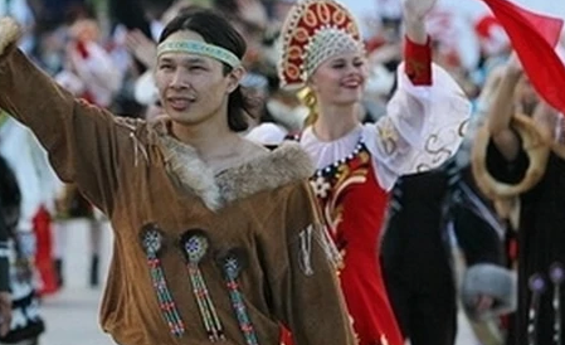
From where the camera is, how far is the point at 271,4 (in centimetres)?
3811

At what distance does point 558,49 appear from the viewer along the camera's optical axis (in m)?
8.53

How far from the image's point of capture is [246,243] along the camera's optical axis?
5.85 meters

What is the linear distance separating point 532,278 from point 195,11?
339 cm

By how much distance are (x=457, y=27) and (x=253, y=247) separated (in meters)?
27.3

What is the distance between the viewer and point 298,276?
5.87 metres

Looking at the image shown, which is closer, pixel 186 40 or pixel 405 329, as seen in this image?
pixel 186 40

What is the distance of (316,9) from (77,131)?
6.79ft

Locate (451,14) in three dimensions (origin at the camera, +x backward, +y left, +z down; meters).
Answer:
(-30.42, -2.06, -1.93)

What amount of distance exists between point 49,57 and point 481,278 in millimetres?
19594

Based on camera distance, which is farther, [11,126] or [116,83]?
[116,83]

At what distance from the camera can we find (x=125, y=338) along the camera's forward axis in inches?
233

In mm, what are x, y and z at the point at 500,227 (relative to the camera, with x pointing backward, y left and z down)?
(-13246, -1155, 291)

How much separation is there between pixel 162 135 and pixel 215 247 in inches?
13.2

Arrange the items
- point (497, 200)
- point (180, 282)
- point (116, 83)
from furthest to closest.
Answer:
point (116, 83) → point (497, 200) → point (180, 282)

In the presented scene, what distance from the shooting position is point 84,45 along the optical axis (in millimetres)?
20810

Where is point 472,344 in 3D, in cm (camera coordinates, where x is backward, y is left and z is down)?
(-1654, -126, 114)

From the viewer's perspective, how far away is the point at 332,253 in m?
6.10

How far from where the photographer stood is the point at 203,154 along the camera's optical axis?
5.97 metres

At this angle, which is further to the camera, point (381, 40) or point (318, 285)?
point (381, 40)

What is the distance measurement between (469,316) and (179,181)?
684cm

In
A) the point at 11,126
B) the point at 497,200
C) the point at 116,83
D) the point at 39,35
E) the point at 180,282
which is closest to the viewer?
the point at 180,282

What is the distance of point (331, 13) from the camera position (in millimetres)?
7830
